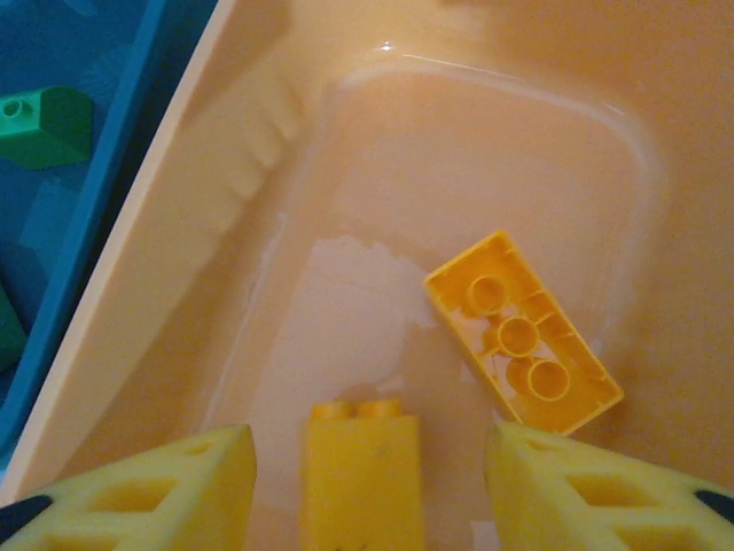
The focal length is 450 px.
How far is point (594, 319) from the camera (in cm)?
16.1
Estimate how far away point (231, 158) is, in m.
0.152
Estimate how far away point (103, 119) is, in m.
0.203
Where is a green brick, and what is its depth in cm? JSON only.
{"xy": [44, 123], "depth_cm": 17.9}
